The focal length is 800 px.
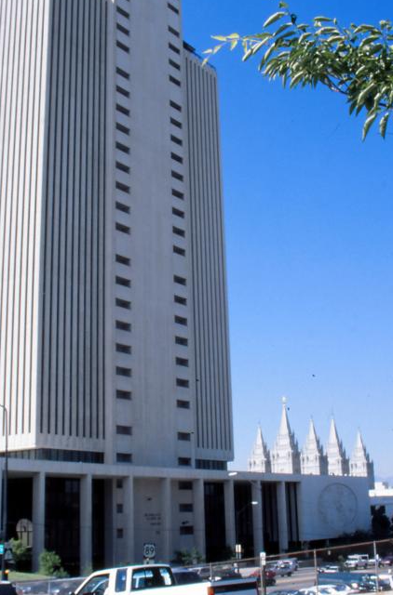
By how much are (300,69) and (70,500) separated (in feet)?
243

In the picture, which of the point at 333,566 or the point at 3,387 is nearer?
the point at 333,566

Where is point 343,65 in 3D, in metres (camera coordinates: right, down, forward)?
(1.70, -2.70, 9.22)

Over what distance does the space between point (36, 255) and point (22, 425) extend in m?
16.6

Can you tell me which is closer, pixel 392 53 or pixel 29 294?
pixel 392 53

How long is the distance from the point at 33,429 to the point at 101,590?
58.6 m

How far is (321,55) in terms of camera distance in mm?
9205

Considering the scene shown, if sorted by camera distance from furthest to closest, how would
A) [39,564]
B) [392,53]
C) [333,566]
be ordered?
1. [39,564]
2. [333,566]
3. [392,53]

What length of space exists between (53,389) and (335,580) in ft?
160

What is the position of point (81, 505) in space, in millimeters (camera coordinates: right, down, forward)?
(-11201, 20236, 77939)

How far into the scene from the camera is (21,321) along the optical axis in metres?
78.1

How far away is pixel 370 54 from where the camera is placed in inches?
354

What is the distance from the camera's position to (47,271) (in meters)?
79.4

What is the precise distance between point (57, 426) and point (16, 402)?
15.3 feet

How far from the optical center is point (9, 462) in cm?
7139

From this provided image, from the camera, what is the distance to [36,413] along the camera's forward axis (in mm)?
75383

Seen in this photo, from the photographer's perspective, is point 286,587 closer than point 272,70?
No

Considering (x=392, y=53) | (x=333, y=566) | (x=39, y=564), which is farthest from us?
(x=39, y=564)

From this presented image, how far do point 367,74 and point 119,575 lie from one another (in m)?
13.4

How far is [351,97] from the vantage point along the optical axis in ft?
30.5

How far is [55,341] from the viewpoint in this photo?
7886cm

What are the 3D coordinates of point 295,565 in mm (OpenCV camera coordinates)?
(4644, 12586, 37795)

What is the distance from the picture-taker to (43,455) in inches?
3009
